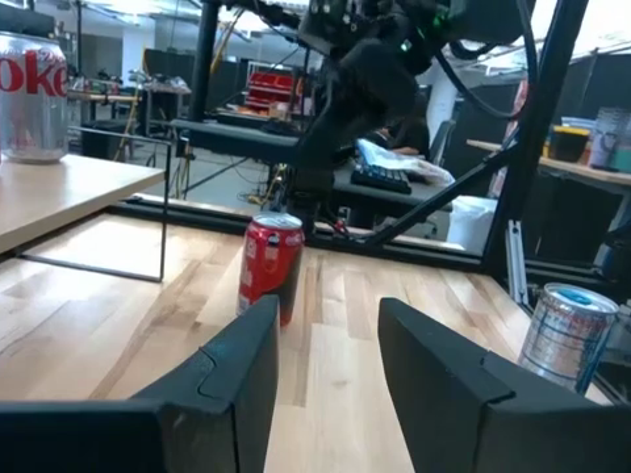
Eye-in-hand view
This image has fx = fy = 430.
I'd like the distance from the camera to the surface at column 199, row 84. I'd estimate 48.1 inches.
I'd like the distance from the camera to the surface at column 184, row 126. I'd estimate 45.0 inches.
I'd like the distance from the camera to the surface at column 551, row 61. I'd estimate 27.1 inches.
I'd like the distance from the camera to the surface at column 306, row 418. I'd estimate 13.9 inches.
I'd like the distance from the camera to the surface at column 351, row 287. I'd estimate 25.1 inches.
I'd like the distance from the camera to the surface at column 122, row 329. I'd estimate 16.9 inches.
